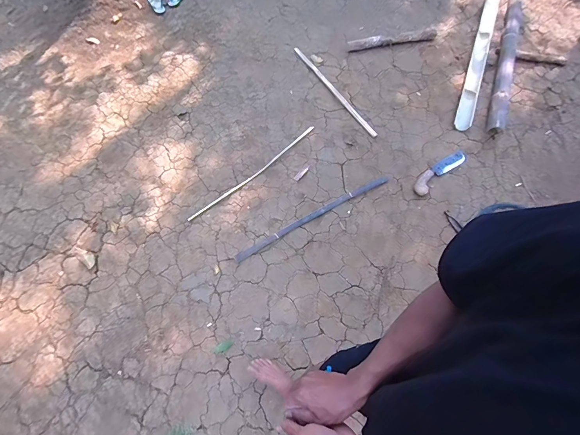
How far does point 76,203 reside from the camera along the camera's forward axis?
1.732 m

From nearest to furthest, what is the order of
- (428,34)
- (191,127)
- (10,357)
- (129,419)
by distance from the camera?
(129,419), (10,357), (191,127), (428,34)

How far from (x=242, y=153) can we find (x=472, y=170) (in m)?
1.249

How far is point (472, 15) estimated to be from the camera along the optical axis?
2.193 m

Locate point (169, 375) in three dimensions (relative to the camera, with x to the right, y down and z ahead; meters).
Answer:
(-0.498, 0.654, 1.299)

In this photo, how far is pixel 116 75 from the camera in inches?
83.46

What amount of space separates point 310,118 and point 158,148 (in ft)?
3.023

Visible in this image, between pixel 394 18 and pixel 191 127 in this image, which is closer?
pixel 191 127

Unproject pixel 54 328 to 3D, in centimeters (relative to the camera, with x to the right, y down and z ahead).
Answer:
(-107.1, 50.4, 142.3)

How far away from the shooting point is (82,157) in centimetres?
186.1

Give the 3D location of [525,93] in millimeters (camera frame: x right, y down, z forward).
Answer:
(1375, -726, 1839)

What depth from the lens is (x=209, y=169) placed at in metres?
1.768

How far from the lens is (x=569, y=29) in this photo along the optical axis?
2.023m

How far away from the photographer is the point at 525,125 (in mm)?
1757

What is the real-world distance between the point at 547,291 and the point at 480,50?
2343mm

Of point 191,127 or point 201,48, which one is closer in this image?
point 191,127

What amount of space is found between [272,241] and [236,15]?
72.26 inches

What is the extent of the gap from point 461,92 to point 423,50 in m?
0.428

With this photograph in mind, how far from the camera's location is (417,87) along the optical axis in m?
1.943

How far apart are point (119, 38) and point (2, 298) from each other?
185.5 cm

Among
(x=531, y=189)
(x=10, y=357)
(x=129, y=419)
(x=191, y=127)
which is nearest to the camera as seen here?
(x=129, y=419)

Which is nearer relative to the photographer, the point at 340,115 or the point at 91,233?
the point at 91,233

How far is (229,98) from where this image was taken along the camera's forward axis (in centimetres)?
199.0
